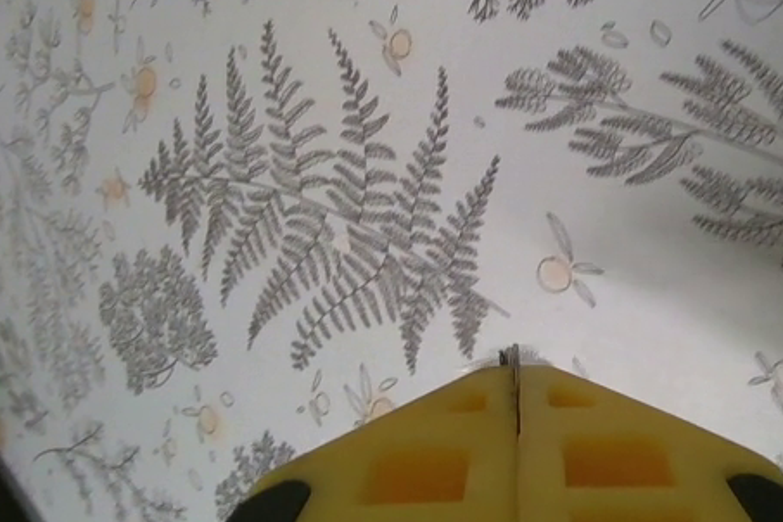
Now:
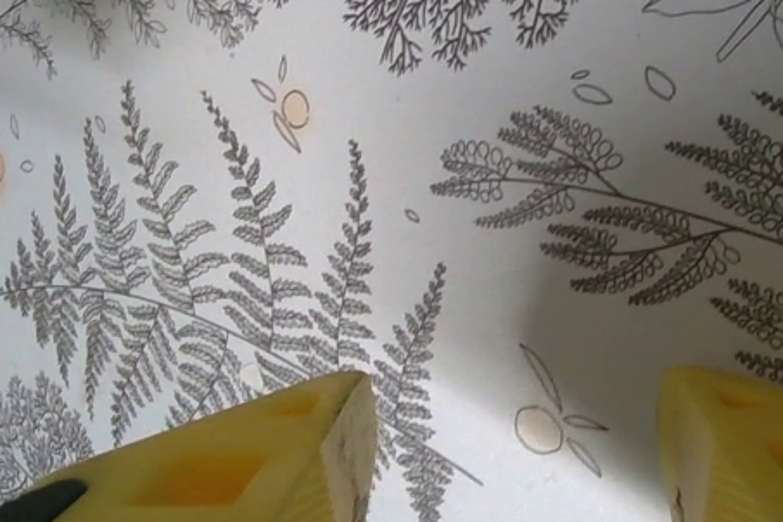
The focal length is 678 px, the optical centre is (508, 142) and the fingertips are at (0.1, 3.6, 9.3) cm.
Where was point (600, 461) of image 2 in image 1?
[595, 294]
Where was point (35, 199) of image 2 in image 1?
[179, 109]
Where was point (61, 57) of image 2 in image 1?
[216, 0]
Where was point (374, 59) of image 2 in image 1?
[463, 10]
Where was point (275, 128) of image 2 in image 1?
[383, 58]
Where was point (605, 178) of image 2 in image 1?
[618, 97]
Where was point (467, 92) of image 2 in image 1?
[528, 35]
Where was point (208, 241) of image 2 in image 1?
[320, 141]
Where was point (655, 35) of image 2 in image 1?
[661, 1]
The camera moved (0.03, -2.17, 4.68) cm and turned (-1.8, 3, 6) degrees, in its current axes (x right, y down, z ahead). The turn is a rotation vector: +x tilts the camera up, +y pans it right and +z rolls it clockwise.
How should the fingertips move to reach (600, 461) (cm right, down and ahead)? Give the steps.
Same point in image 1: (595, 294)
Lens distortion: small
With the camera's turn undone = (595, 294) rotated by (1.8, -3, -6) degrees = (573, 263)
Shift in y = 263 - 461 = -198 px
Pixels from centre = 263 - 142 = 121 px
Depth = (focal length * move down - pixels from centre * move ahead) / shift = (678 * (-2.17) - 121 * 4.68) / (-198) = (-1471.26 - 566.28) / (-198) = -2037.54 / (-198) = 10.3 cm
Right of the camera = (x - centre x) * depth / focal length = (600 - 508) * 10.3 / 678 = 1.4 cm
Down from the camera = (y - centre y) * depth / focal length = (461 - 142) * 10.3 / 678 = 4.8 cm
Offset = (right, down, depth) - fingertips = (1.4, 4.8, 10.3) - (0.1, 3.6, 9.3) = (1.3, 1.2, 1.0) cm
Is that point where the fingertips would close? maybe
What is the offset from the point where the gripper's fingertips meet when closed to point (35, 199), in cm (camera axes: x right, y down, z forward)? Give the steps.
Same point in image 1: (179, 109)
Lens distortion: small
With the camera's turn undone = (179, 109) rotated by (1.8, -3, -6) degrees = (131, 124)
Shift in x = 131 - 35 = 96 px
Pixels from centre = 131 - 508 = -377 px
Depth = (focal length * move right - pixels from centre * move ahead) / shift = (678 * 0.03 - (-377) * 4.68) / 96 = (20.34 - (-1764.36)) / 96 = 1784.7 / 96 = 18.6 cm
Right of the camera: about -13.2 cm
Down from the camera: about 1.6 cm
Offset = (right, down, depth) - fingertips = (-13.2, 1.6, 18.6) - (0.1, 3.6, 9.3) = (-13.3, -2.0, 9.3) cm
Is that point where the fingertips would close? no
